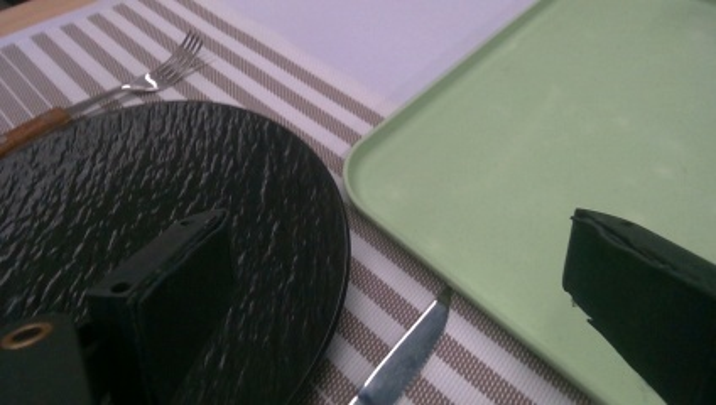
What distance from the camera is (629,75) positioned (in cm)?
27.3

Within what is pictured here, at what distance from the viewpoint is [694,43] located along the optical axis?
0.294m

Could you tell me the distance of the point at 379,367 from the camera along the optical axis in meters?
0.164

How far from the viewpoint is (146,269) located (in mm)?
60

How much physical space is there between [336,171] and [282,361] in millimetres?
115

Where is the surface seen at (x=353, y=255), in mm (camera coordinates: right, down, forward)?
(-3, 28, 195)

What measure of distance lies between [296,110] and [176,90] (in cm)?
9.2

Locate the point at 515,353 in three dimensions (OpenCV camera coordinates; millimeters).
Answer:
(72, 69, 167)

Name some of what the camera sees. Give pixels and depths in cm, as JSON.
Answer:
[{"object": "plate", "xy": [210, 194], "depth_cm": 20.3}, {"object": "tray", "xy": [541, 144], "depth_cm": 23.4}, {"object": "fork", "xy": [152, 80], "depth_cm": 27.2}]

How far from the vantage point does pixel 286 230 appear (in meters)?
0.187

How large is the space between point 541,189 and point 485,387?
117mm

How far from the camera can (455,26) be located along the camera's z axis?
0.313 meters

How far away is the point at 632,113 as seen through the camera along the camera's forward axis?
0.250 m

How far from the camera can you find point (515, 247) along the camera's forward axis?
0.195 meters

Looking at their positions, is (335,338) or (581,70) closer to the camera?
(335,338)

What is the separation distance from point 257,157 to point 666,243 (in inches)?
7.28

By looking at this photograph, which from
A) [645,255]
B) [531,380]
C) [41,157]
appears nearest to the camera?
[645,255]

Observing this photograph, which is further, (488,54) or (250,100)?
(488,54)
